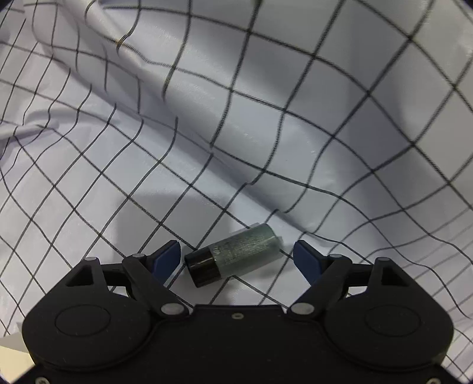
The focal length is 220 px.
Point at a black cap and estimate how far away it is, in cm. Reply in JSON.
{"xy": [202, 267], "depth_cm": 13.9}
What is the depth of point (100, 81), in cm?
14.9
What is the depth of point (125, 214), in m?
0.148
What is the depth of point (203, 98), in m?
0.123
